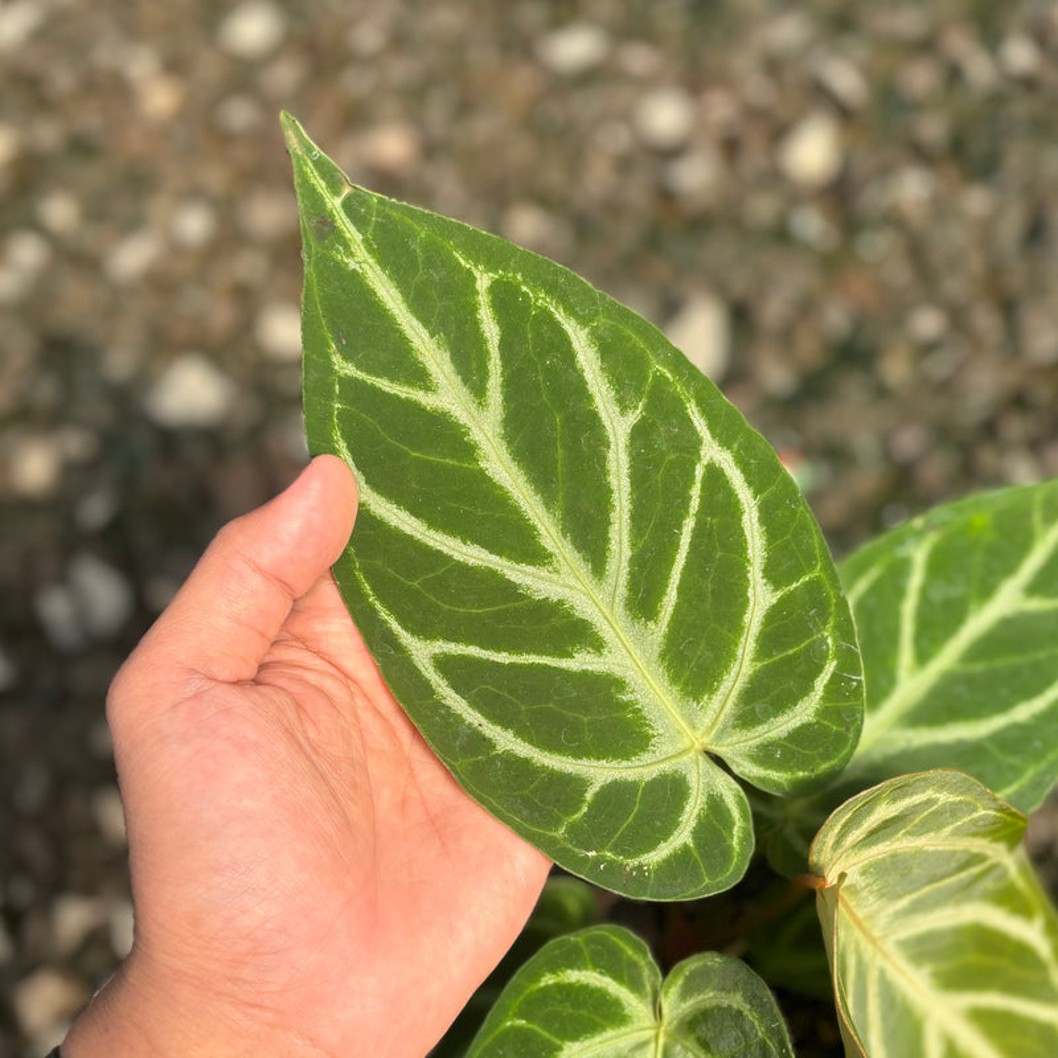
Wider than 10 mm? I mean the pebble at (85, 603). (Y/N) Y.
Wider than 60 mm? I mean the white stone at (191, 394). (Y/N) N.
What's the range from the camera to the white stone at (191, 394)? 60 cm.
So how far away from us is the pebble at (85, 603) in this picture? 58 cm.
